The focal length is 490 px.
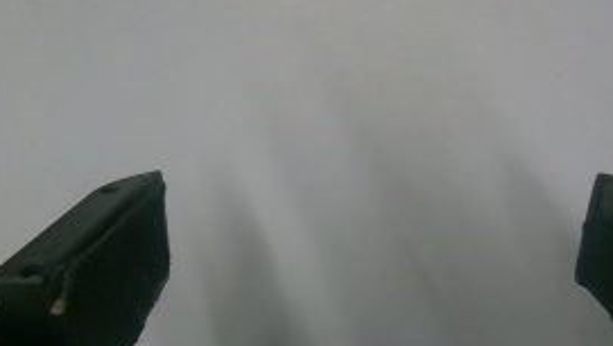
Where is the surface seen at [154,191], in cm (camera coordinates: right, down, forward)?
(-2.7, 0.3, 8.9)

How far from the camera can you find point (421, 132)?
156 mm

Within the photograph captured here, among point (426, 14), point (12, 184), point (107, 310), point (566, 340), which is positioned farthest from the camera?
point (426, 14)

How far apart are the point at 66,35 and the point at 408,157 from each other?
12.8cm

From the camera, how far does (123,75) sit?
0.552ft

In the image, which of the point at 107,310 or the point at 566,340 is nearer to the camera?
the point at 107,310

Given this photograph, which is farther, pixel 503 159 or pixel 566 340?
pixel 503 159

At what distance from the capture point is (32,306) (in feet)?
0.203

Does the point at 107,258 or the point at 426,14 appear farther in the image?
the point at 426,14

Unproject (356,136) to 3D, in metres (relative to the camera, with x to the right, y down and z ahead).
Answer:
(0.016, -0.012, 0.156)

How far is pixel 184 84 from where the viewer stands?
0.545 feet

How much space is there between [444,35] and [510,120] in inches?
1.58

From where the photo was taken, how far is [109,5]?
183 mm

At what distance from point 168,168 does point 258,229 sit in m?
0.035

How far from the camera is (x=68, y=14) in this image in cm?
18.1

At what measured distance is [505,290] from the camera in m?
0.134

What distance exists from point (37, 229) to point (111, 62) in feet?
0.204

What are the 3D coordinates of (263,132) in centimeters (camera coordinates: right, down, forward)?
(-1.4, -1.3, 15.7)

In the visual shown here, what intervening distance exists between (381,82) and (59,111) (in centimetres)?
10.6

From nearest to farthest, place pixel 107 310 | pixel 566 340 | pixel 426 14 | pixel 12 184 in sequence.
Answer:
pixel 107 310, pixel 566 340, pixel 12 184, pixel 426 14

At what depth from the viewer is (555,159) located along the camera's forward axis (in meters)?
0.151

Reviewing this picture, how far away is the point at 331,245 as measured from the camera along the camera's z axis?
141 mm
